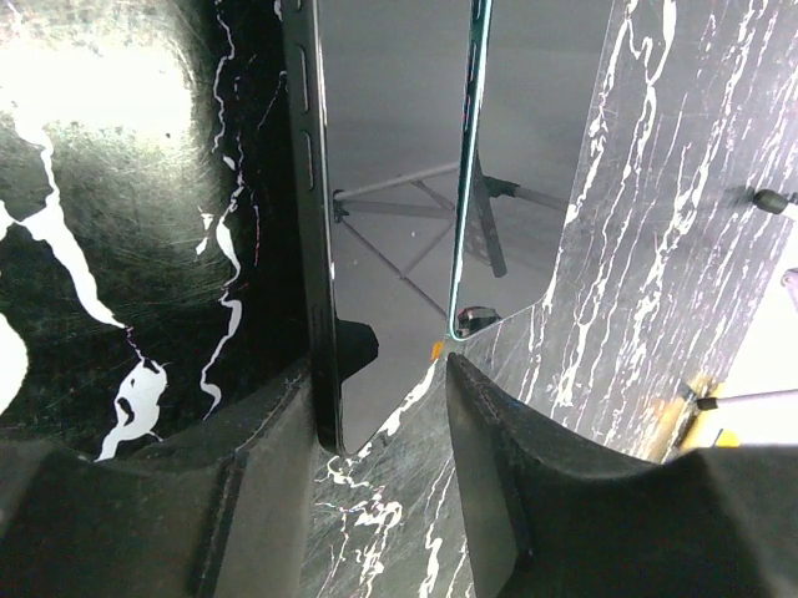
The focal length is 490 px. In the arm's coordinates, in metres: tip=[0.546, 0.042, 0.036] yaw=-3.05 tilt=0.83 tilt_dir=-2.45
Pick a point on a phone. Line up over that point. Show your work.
Phone: at (375, 318)
Spot straight below the gripper: (382, 361)
Gap right in the image ≈ -0.003 m
Gap up in the image ≈ 0.016 m
Image right, in the arm's axes = (cos(yaw), sin(yaw)) = (cos(-3.05), sin(-3.05)) = (-0.996, -0.091)
Image up, in the arm's axes = (-sin(yaw), cos(yaw)) = (0.091, -0.996)
Move = gap right × image right + gap up × image up = -0.003 × (-0.996, -0.091) + 0.016 × (0.091, -0.996) = (0.004, -0.016) m
Goal = tip + move = (0.546, 0.042) + (0.004, -0.016) = (0.550, 0.026) m
Length of the move = √(0.004² + (-0.016)²) = 0.016 m
Lined up before the move (within 0.02 m)? 0.016 < 0.02, so yes
